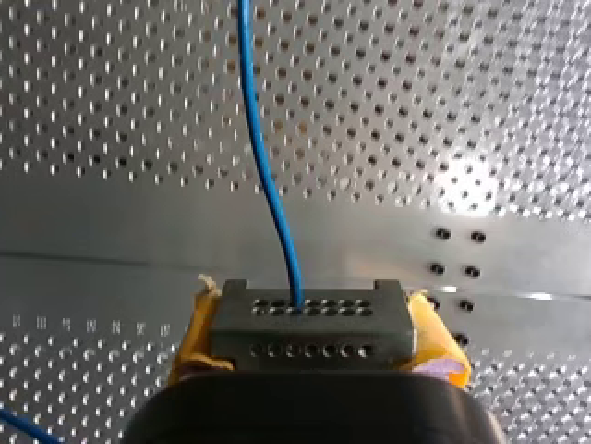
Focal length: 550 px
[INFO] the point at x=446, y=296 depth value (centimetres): 48
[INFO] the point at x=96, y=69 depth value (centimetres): 43
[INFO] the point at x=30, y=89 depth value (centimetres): 43
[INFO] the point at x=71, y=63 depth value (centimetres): 43
